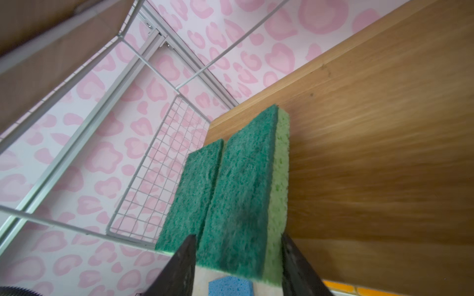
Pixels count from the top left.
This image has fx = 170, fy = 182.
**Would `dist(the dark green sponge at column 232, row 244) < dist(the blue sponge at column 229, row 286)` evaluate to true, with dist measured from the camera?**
yes

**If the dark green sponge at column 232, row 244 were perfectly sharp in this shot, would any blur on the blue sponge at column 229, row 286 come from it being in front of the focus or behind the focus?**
behind the focus

